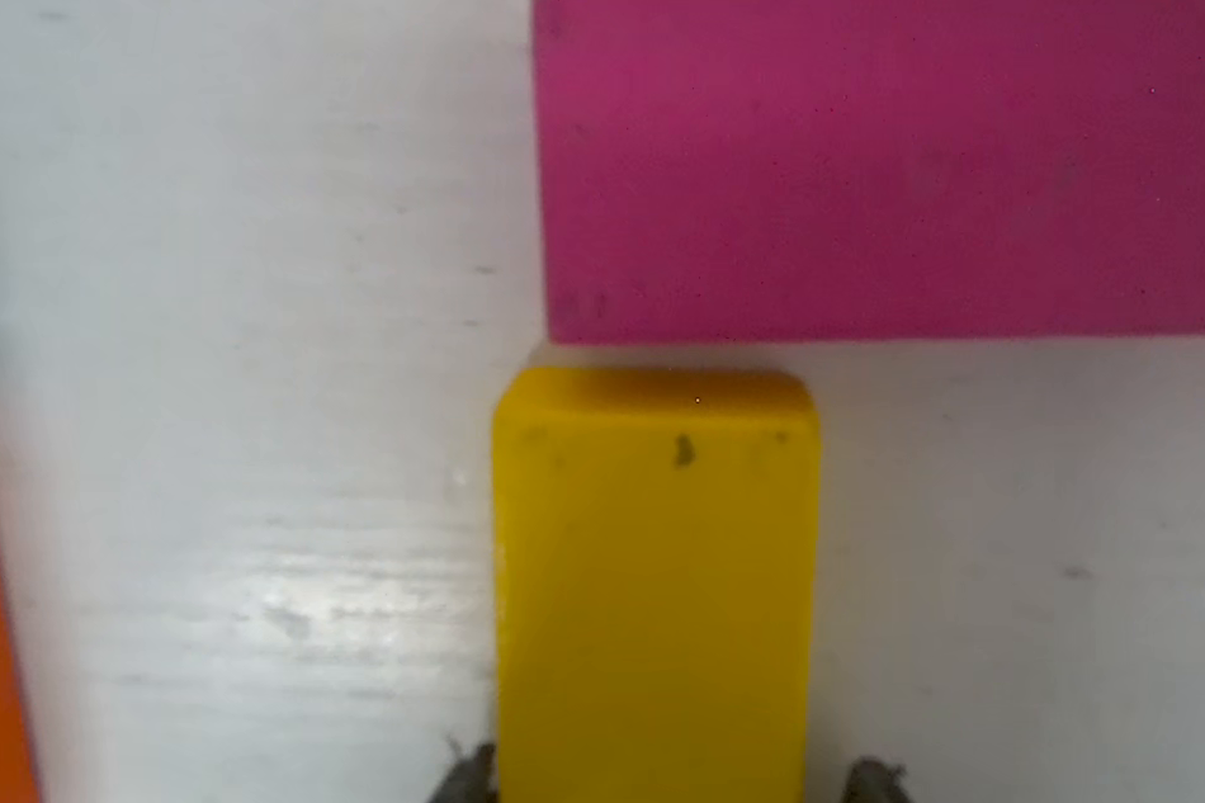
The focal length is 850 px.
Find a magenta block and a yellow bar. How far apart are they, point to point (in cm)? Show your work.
Magenta block: pixel (839, 155), depth ≈ 7.2 cm
Yellow bar: pixel (652, 467), depth ≈ 7.8 cm
Offset in the image plane ≈ 3.0 cm
Depth offset = 7.8 − 7.2 = 0.6 cm
Distance = √(offset in the image plane² + depth offset²) = √(3.0² + 0.6²) = 3.1 cm
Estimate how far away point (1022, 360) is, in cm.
9.0
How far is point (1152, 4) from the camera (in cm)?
6.9
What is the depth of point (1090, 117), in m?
0.070
